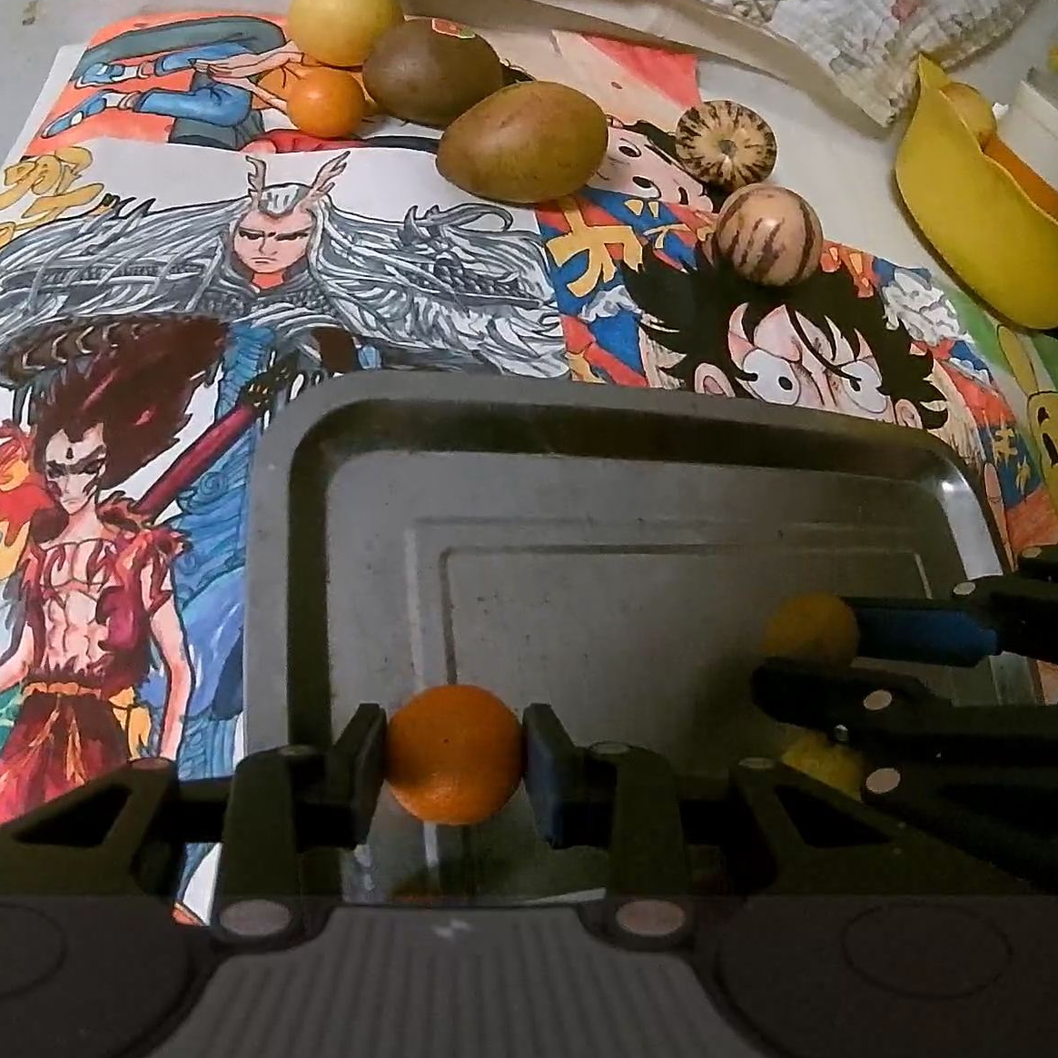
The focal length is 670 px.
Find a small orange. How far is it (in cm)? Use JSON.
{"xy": [454, 746], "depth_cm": 14.0}
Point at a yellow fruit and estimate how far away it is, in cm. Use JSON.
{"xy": [338, 17], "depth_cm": 24.9}
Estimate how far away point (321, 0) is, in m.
0.244
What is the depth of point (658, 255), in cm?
26.6
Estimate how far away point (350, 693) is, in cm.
17.4
